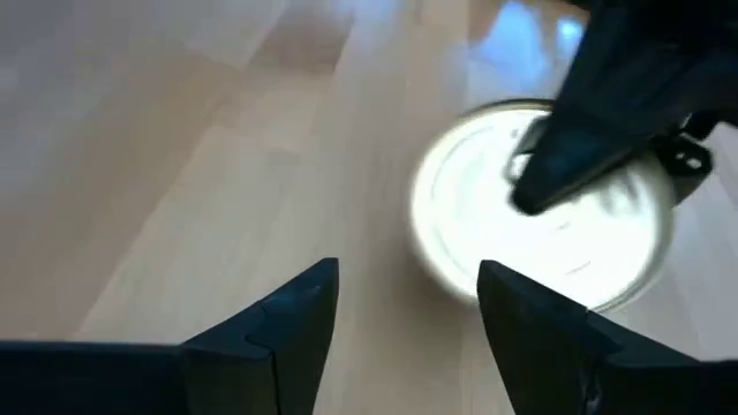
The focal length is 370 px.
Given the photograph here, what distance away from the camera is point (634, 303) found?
7.93 inches

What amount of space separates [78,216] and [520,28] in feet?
1.20

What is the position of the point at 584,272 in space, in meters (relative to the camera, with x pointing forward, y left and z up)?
(0.125, -0.071, -0.020)

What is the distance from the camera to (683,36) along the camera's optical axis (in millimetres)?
110

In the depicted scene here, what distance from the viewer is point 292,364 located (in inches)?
2.58

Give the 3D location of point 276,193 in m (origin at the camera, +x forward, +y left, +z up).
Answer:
(0.170, 0.044, 0.009)

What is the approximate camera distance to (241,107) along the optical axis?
0.19 metres

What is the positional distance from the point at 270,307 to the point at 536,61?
329 mm

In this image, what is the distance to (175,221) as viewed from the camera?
14.9cm

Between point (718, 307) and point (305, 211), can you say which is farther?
point (718, 307)

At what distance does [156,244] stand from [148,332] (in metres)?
0.03

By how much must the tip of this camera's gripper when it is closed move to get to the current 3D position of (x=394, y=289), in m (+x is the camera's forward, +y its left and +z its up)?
(0.053, 0.000, -0.014)

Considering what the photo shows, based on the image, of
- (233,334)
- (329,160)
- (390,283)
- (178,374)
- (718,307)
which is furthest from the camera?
(718,307)

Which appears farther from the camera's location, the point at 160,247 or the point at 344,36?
the point at 344,36

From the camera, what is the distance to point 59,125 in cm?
15.6

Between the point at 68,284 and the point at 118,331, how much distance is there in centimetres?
2.4

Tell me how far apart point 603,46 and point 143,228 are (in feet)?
0.57

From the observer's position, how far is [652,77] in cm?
11.2

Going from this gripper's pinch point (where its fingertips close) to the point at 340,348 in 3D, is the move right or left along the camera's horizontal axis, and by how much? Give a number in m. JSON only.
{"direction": "left", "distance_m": 0.022}

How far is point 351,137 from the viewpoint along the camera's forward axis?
8.00 inches

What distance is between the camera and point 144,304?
13.0cm

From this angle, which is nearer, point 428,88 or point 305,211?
point 305,211

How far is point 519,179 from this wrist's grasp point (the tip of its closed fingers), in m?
0.05

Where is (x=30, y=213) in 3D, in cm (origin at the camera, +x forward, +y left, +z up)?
(13.4, 12.4, 0.0)

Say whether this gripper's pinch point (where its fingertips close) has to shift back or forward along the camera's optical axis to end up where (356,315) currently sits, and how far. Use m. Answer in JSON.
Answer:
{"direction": "forward", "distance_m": 0.041}

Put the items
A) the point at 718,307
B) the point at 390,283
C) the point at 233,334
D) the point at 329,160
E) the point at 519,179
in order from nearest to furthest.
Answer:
the point at 233,334
the point at 519,179
the point at 390,283
the point at 329,160
the point at 718,307

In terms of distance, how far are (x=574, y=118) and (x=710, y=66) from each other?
0.118ft
